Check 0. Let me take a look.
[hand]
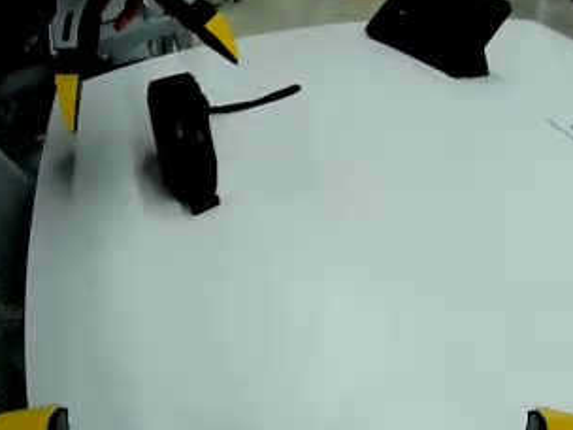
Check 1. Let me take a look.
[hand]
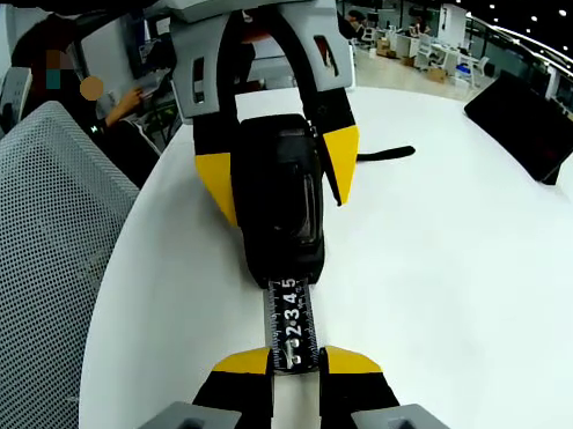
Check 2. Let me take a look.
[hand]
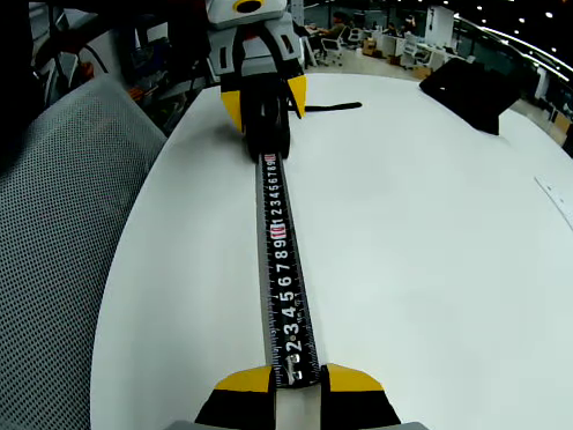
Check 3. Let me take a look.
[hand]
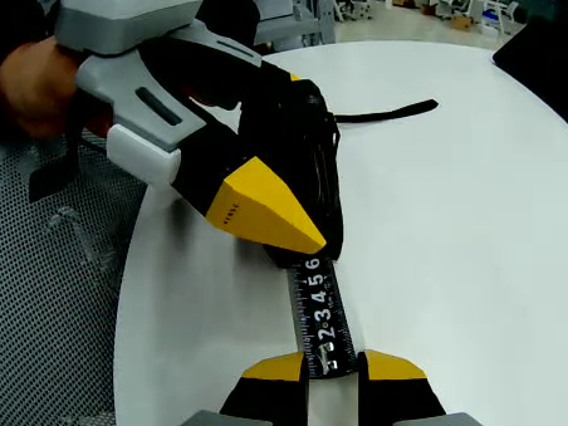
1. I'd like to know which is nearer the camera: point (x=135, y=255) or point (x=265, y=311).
point (x=265, y=311)
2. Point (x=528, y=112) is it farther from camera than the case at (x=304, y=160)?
yes
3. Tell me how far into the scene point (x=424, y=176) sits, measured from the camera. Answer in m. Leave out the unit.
0.181
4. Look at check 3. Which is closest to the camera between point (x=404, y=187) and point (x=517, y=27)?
point (x=404, y=187)
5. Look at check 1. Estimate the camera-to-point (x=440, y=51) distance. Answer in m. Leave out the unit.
2.764
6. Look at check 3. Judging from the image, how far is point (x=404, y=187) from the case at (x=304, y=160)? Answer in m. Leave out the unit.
0.097
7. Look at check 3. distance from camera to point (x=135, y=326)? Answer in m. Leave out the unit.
0.160
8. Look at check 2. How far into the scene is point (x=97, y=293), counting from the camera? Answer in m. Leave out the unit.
0.177
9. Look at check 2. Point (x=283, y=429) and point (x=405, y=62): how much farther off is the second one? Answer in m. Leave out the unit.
3.214
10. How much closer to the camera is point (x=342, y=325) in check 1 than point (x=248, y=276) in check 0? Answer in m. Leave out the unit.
0.122
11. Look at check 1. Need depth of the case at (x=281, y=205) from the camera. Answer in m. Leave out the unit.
0.115
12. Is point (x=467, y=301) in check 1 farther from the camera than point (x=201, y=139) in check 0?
no
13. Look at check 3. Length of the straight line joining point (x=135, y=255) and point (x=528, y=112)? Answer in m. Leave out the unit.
0.447
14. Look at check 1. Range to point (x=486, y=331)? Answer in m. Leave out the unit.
0.112
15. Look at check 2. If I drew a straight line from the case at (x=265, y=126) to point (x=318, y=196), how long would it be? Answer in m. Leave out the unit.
0.097
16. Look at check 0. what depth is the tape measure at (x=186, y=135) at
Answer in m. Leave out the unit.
0.308
